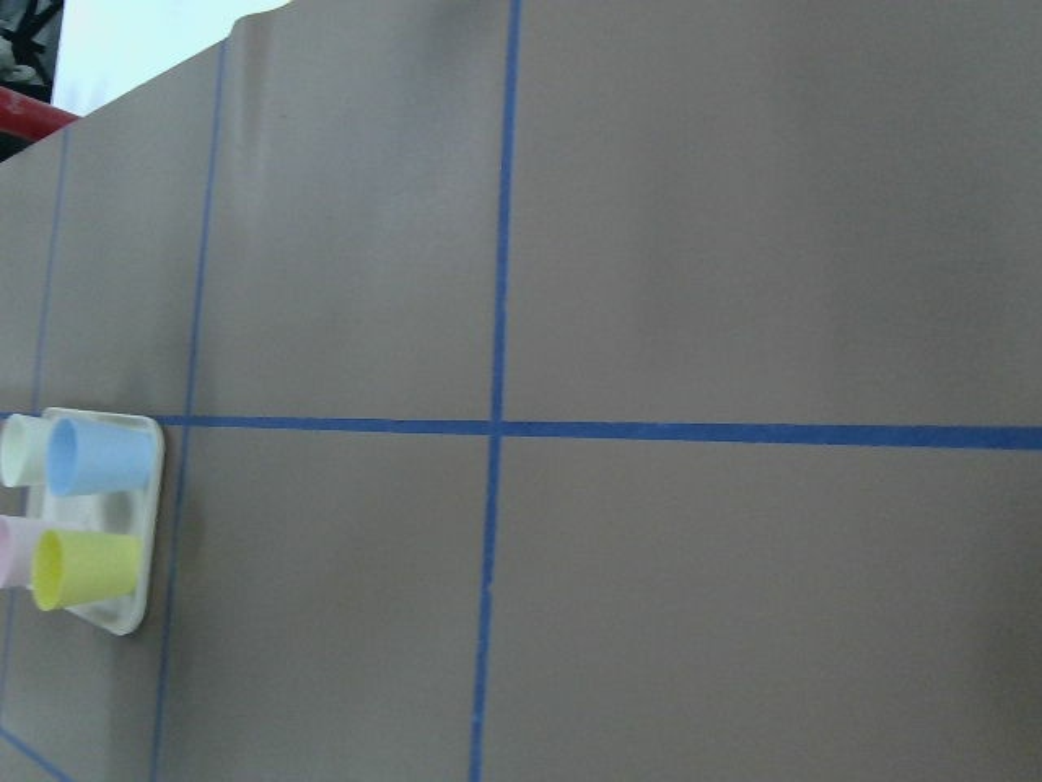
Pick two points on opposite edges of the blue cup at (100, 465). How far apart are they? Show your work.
Real span ≈ 6.5 cm
Edges: (100, 424), (100, 492)
Span in the image = 492 − 424 = 68 px
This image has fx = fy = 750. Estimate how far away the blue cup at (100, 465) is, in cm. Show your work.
Depth = focal length × real span / span in the image = 750 × 6.5 / 68 = 71.7 cm
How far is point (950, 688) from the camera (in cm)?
32.0
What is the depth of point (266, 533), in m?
0.637
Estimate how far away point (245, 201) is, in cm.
71.9
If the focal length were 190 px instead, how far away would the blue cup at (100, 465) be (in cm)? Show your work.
Depth = focal length × real span / span in the image = 190 × 6.5 / 68 = 18.2 cm
